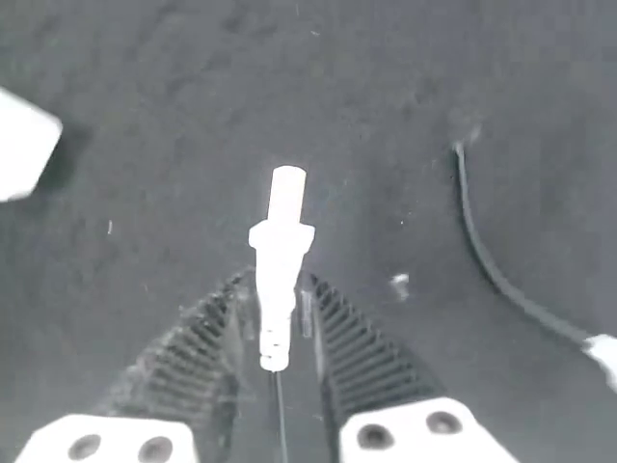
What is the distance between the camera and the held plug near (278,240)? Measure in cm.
Maybe 11.5 centimeters.
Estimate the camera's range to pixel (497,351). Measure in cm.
Close to 21.1 centimeters.
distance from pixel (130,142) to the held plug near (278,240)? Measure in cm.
Straight line: 8.8 centimeters.
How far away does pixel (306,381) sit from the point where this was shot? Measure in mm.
Roughly 198 millimeters from the viewpoint.
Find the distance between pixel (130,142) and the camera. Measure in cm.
16.8 centimeters or so.
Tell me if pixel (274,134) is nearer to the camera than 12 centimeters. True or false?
False
